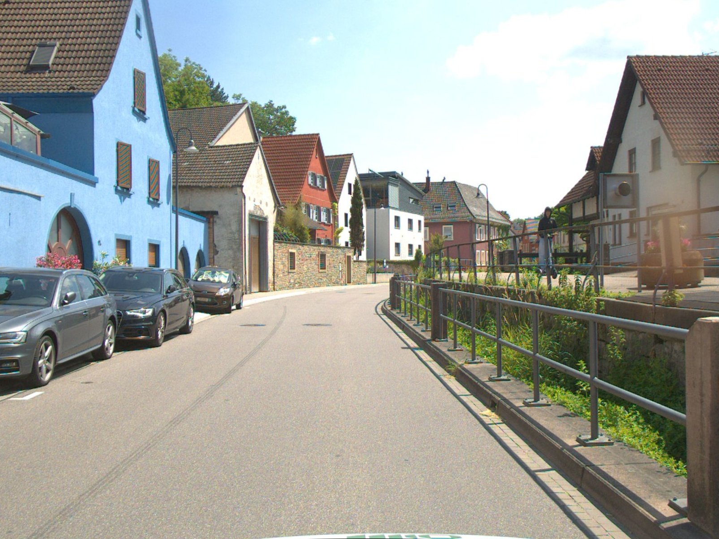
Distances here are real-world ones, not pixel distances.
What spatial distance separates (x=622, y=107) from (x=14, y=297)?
2939cm

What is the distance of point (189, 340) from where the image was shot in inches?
612

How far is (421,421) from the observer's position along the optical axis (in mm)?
7350

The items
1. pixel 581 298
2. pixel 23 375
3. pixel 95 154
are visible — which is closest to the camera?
pixel 23 375

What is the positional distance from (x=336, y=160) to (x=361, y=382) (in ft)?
189

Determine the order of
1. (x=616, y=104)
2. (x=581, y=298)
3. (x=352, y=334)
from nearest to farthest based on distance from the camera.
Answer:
1. (x=581, y=298)
2. (x=352, y=334)
3. (x=616, y=104)

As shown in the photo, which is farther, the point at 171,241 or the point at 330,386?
the point at 171,241

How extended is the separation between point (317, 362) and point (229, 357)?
5.59 feet

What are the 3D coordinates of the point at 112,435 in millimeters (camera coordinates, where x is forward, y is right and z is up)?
(6696, -2268, -1453)

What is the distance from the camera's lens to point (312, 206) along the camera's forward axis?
57.6 meters

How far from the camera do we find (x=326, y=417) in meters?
7.62

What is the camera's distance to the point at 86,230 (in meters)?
21.7

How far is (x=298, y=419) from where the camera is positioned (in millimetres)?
7471

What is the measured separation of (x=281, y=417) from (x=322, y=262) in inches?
1799

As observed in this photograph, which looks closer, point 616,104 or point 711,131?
point 711,131

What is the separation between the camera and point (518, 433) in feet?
23.2

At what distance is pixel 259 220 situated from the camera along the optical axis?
138 ft

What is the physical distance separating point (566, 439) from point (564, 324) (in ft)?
11.7

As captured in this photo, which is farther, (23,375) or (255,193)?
(255,193)

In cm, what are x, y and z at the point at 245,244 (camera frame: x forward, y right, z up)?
(3867, -608, 129)

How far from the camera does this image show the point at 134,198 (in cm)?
2588

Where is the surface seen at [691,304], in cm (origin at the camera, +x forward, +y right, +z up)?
(773, 356, -35)

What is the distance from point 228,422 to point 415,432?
186 centimetres
